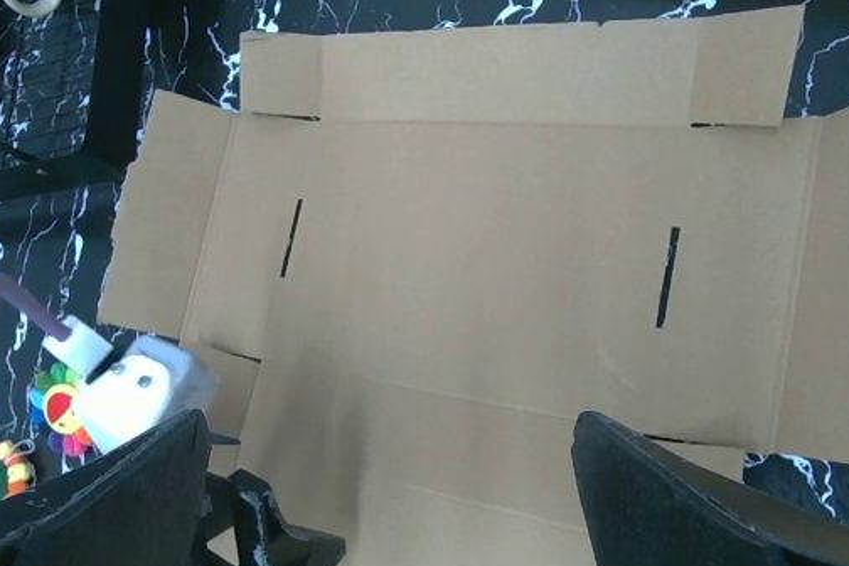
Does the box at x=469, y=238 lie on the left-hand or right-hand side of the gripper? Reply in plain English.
With the gripper as reference, the box at x=469, y=238 sits to the right.
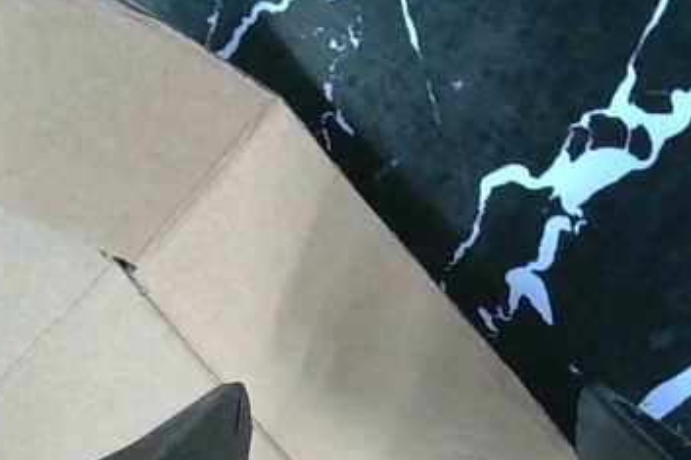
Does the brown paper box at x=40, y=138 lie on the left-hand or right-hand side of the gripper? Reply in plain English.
With the gripper as reference, the brown paper box sits to the left.
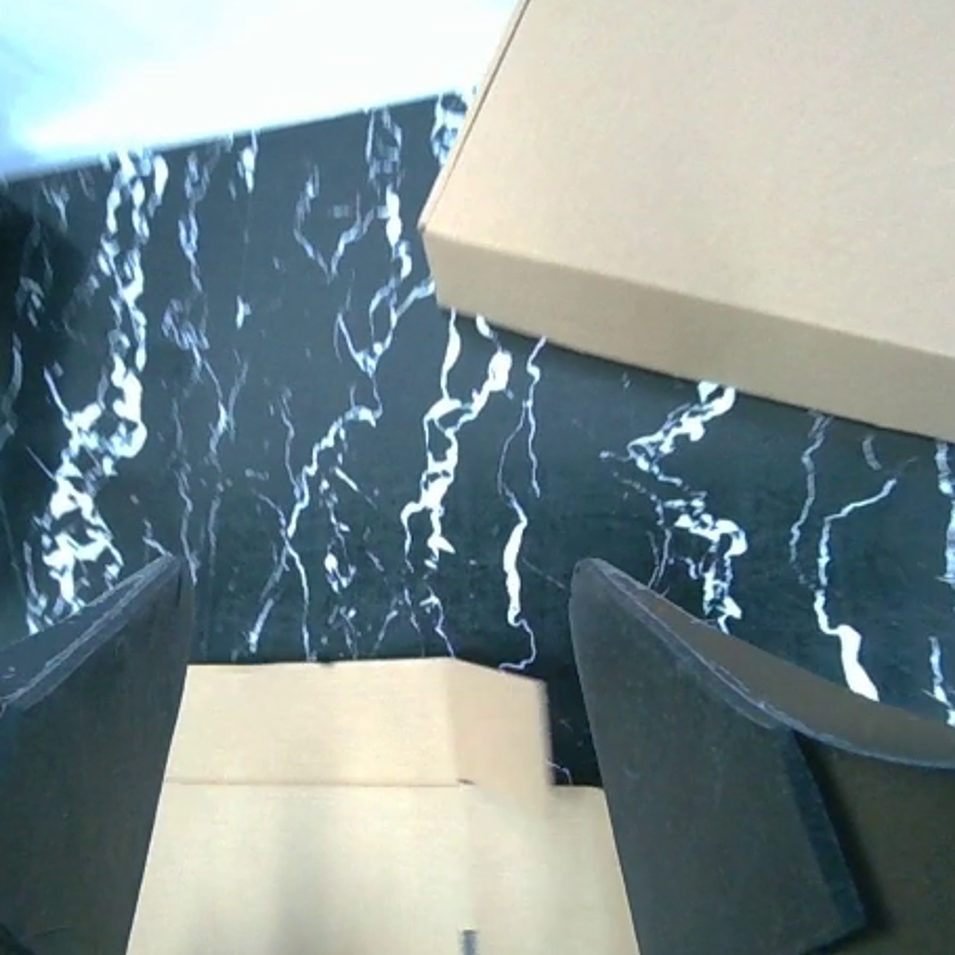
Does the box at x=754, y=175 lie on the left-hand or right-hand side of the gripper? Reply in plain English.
With the gripper as reference, the box at x=754, y=175 sits to the right.
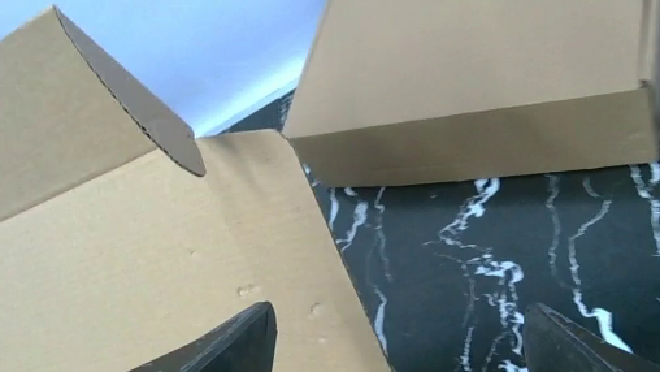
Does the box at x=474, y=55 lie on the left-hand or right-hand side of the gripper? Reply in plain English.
With the gripper as reference, the box at x=474, y=55 sits to the right.
